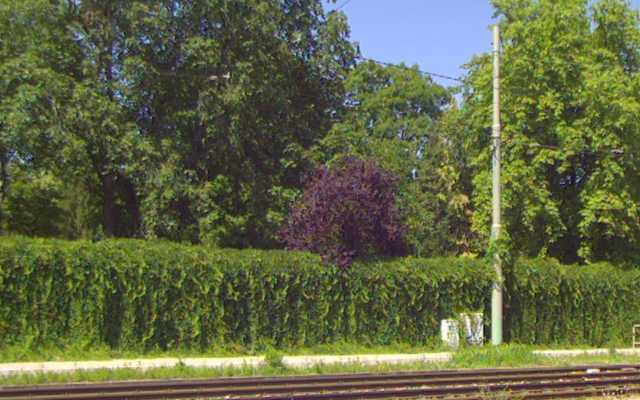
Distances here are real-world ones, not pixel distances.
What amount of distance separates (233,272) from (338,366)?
18.3 ft

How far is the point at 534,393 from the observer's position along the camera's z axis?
1374 cm

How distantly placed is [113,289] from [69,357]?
2.65 metres

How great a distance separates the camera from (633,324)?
3063cm

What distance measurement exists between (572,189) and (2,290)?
24.7 m

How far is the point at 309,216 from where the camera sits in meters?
24.8

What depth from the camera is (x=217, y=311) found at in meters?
22.2

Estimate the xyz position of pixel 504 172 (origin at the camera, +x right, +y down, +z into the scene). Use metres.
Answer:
(7.06, -0.98, 31.06)

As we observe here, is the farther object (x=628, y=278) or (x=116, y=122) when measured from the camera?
(x=628, y=278)

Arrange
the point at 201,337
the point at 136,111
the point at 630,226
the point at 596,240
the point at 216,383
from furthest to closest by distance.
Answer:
the point at 596,240
the point at 630,226
the point at 136,111
the point at 201,337
the point at 216,383

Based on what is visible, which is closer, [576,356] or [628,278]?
[576,356]

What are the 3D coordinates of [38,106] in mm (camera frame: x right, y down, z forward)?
(-9247, -2881, 27406)

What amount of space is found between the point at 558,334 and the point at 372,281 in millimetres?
8340

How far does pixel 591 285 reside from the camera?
97.4 ft

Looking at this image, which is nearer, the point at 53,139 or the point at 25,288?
the point at 25,288

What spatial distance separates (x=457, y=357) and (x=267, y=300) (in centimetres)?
584

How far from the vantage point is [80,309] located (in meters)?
20.3

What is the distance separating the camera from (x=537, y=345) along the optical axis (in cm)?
2628

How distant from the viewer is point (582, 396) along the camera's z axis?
13490 millimetres

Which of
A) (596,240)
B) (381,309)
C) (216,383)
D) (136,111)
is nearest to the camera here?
(216,383)

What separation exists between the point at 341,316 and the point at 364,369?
6.97 metres

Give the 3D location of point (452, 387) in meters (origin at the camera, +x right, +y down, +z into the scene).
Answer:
(2.44, 3.32, 14.66)

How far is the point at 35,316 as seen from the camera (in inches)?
781
